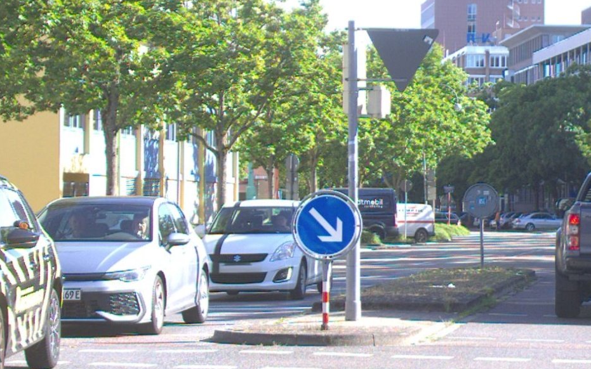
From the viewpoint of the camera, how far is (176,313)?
2260 centimetres

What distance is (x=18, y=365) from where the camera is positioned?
14898 mm

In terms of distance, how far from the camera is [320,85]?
246 ft

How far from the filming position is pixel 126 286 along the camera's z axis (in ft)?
72.3

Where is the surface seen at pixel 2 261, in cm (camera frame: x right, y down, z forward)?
(-195, 51, 1465)

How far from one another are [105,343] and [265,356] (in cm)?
224

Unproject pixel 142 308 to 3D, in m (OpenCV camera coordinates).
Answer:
(-1.54, 1.24, 22.00)

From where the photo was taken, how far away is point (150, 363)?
1806 cm

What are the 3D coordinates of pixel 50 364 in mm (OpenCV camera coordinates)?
(-1916, 1399, 17122)

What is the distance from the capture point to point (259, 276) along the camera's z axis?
105 feet

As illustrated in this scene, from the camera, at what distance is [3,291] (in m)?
14.4

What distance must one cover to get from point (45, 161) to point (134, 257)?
2195 inches

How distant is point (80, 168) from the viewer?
7738 cm

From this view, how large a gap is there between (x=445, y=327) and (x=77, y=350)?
5595 mm

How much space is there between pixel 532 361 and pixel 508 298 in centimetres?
1129

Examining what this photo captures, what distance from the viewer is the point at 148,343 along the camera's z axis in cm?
2081
